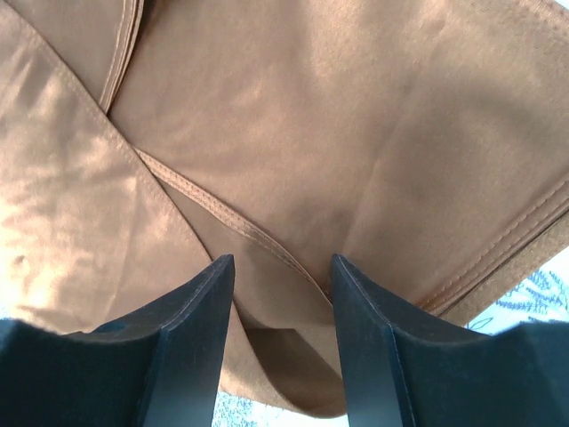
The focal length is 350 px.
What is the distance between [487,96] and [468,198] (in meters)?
0.036

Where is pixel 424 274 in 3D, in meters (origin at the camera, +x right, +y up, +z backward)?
(0.056, -0.023, -0.140)

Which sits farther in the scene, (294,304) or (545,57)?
(294,304)

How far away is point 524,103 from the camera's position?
0.117 meters

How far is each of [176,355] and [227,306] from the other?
59mm

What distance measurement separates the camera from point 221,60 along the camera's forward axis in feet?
0.524

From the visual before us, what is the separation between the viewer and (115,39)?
18.0 cm

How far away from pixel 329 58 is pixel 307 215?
0.066m

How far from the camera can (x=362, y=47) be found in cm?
13.4

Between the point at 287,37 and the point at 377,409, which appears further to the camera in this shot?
the point at 287,37

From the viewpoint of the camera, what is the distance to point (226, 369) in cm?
17.6

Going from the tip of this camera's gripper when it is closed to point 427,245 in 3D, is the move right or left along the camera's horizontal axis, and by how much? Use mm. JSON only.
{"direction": "right", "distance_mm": 58}

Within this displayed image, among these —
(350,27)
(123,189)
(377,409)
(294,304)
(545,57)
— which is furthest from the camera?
(123,189)

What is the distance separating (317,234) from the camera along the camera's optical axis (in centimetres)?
15.6

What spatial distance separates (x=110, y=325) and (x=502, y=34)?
146 millimetres

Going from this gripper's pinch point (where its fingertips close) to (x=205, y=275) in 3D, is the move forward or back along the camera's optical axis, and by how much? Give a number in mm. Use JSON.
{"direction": "back", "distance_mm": 34}

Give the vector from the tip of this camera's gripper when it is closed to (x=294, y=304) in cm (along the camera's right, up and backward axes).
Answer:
(0.6, -2.3, -1.8)

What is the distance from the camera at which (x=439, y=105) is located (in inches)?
5.00

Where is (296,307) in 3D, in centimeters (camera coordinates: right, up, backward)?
(0.6, -4.3, -16.7)

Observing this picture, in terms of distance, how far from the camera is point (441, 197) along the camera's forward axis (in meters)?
0.132

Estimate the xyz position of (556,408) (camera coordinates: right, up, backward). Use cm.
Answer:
(2.4, -1.7, -3.1)

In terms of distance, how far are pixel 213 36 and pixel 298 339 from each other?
0.148 m

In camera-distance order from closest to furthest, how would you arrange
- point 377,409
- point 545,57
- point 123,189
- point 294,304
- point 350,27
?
point 377,409, point 545,57, point 350,27, point 294,304, point 123,189

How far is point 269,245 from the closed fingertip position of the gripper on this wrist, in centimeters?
1.9

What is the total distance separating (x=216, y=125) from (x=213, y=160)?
0.055ft

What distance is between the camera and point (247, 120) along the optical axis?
0.160 m

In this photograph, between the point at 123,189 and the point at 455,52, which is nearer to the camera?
the point at 455,52
